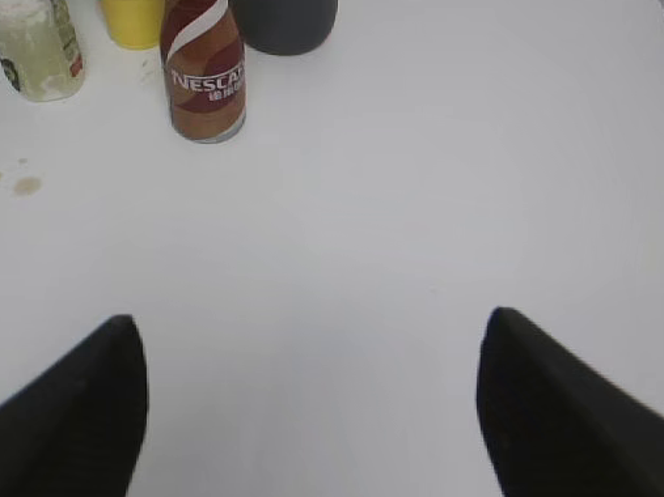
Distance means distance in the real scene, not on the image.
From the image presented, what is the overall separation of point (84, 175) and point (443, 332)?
0.264 meters

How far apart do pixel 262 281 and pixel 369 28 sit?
28.1cm

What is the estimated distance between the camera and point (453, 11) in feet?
1.924

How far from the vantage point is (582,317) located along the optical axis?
15.90 inches

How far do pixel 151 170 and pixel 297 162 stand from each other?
4.07 inches

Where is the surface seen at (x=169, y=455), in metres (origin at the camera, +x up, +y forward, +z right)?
(-0.107, 0.337, -0.084)

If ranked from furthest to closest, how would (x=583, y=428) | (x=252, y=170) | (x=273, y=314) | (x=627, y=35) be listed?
(x=627, y=35)
(x=252, y=170)
(x=273, y=314)
(x=583, y=428)

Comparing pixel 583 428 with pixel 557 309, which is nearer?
pixel 583 428

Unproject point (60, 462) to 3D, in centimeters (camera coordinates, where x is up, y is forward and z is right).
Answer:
(-2.7, 8.4, -3.5)

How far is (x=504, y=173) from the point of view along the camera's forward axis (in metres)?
0.471

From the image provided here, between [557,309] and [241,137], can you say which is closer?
[557,309]

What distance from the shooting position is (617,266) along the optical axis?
1.407 ft

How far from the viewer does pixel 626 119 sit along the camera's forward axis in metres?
0.516

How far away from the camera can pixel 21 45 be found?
0.437 m

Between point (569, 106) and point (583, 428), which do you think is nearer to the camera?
point (583, 428)

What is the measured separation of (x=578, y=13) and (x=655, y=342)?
13.43 inches

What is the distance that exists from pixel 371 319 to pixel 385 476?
9.2 cm

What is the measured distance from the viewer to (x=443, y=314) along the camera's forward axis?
398 mm

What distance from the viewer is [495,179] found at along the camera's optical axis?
1.530 ft

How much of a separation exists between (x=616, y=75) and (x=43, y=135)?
46.1cm

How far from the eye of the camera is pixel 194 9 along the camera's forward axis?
38.1 centimetres

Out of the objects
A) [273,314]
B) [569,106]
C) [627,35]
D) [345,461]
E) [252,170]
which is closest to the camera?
[345,461]

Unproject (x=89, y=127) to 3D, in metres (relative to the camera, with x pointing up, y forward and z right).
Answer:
(0.089, 0.470, -0.178)
